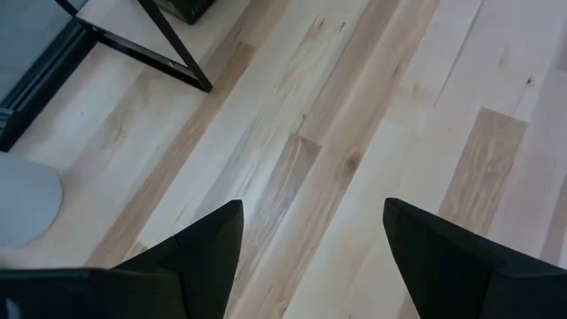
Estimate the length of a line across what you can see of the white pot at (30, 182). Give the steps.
True size ≈ 8.8 cm
Opposite edges: (31, 162), (31, 240)
Apparent size = 240 − 162 = 78 px
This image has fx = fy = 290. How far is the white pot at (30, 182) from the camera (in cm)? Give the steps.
Distance = focal length × true size ÷ apparent size = 290 × 8.8 ÷ 78 = 32.7 cm
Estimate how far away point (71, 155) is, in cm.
35.6
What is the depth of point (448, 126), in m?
0.307
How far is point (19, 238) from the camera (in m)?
0.309
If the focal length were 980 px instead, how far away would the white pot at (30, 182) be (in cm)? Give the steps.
Distance = focal length × true size ÷ apparent size = 980 × 8.8 ÷ 78 = 110.6 cm
